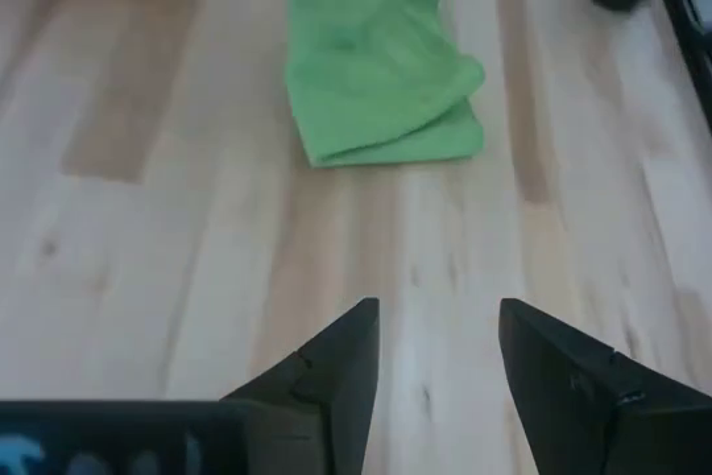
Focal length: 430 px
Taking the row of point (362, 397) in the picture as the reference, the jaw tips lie above it.
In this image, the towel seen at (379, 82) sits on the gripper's left.
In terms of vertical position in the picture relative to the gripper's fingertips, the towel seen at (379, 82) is further up.
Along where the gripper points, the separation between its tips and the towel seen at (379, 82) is 25 cm.
